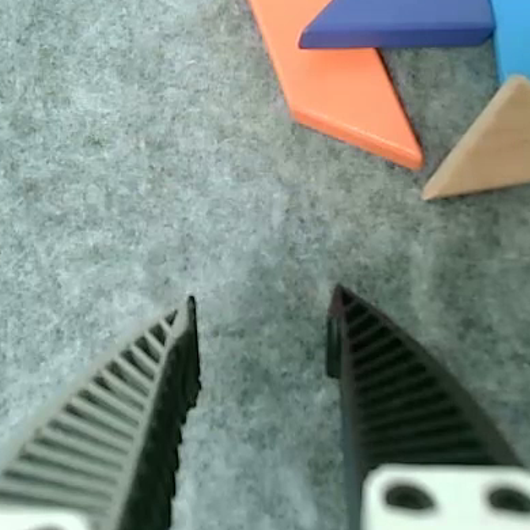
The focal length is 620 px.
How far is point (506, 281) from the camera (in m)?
0.137
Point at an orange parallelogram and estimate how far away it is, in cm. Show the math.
Location: (329, 87)
Edge pixels: (280, 85), (366, 47)
Span in pixels = √((366 − 280)² + (85 − 47)²) = 94 px
Physical span ≈ 2.3 cm
Distance = focal length × physical span ÷ span in pixels = 620 × 2.3 ÷ 94 = 15.2 cm
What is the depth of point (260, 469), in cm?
13.6
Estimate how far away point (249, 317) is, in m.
0.143
